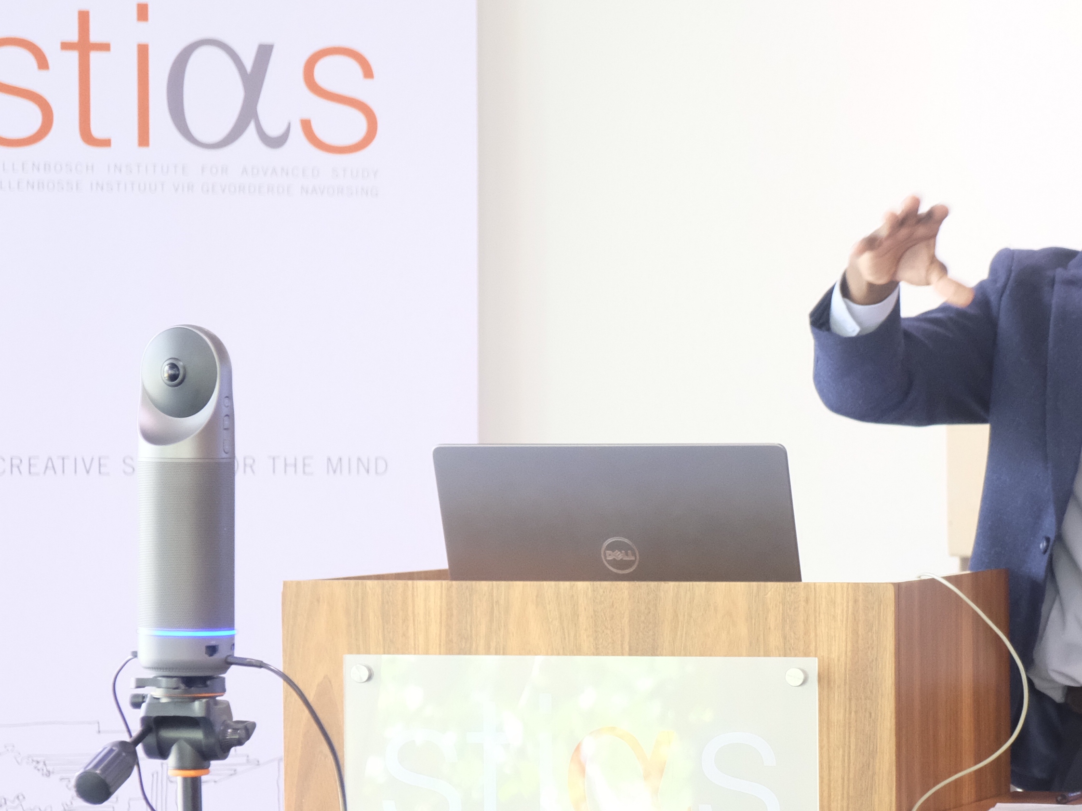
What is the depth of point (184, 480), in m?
2.52
